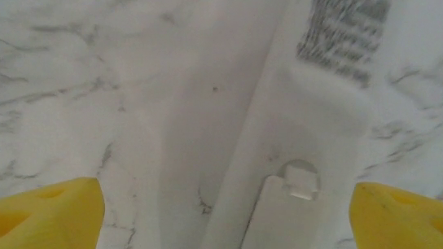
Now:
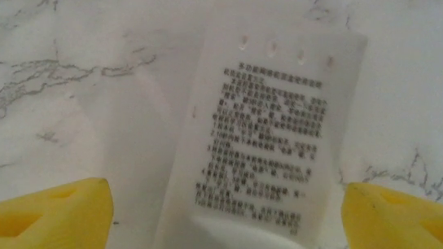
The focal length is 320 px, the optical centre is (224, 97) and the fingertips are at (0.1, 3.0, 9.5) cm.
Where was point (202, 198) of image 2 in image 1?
[302, 53]
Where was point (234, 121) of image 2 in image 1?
[327, 4]
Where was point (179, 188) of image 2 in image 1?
[284, 48]
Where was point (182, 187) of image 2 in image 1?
[288, 45]
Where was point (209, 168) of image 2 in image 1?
[308, 33]
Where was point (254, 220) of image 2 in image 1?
[337, 73]
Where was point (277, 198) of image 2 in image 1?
[355, 59]
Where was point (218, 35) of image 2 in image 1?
out of view
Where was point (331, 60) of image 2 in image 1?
out of view
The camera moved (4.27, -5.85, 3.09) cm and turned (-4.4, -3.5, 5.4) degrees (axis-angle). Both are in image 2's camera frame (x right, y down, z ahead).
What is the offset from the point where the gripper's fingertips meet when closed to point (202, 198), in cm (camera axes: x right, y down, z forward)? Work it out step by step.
Match in image 1: (302, 53)
Lens distortion: small
Without the rotation = (302, 53) rotated by (4.4, 3.5, -5.4) degrees = (319, 18)
Parallax in y = 18 - 198 = -180 px
Pixels from centre = 18 - 97 = -79 px
Depth = (focal length × move down - pixels from centre × move ahead) / parallax = (320 × (-5.85) - (-79) × 3.09) / (-180) = (-1872 - (-244.11)) / (-180) = -1627.89 / (-180) = 9.0 cm
Right of the camera = (x - centre x) × depth / focal length = (202 - 224) × 9.0 / 320 = -0.6 cm
Down from the camera = (y - centre y) × depth / focal length = (198 - 97) × 9.0 / 320 = 2.8 cm
Offset = (right, down, depth) - fingertips = (-0.6, 2.8, 9.0) - (0.1, 3.0, 9.5) = (-0.7, -0.2, -0.5) cm
Would the fingertips close on that exact spot? yes
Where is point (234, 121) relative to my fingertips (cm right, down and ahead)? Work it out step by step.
Match in image 1: (327, 4)
Lens distortion: small
Without the rotation = (327, 4) rotated by (4.4, 3.5, -5.4) degrees = (341, -36)
Parallax in y = -36 - 121 = -157 px
Pixels from centre = -36 - 97 = -133 px
Depth = (focal length × move down - pixels from centre × move ahead) / parallax = (320 × (-5.85) - (-133) × 3.09) / (-157) = (-1872 - (-410.97)) / (-157) = -1461.03 / (-157) = 9.3 cm
Right of the camera = (x - centre x) × depth / focal length = (234 - 224) × 9.3 / 320 = 0.3 cm
Down from the camera = (y - centre y) × depth / focal length = (121 - 97) × 9.3 / 320 = 0.7 cm
Offset = (right, down, depth) - fingertips = (0.3, 0.7, 9.3) - (0.1, 3.0, 9.5) = (0.2, -2.3, -0.2) cm
Would the fingertips close on that exact spot? no
